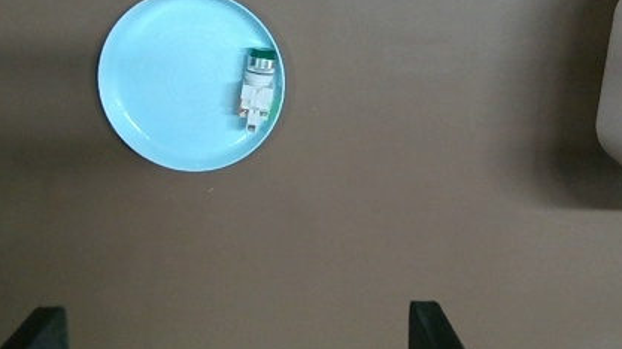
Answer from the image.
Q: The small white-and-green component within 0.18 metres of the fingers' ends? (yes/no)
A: no
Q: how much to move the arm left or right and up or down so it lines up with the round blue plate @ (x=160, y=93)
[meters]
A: 0.110 metres to the left, then 0.031 metres up
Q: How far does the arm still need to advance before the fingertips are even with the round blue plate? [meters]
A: 0.430 metres
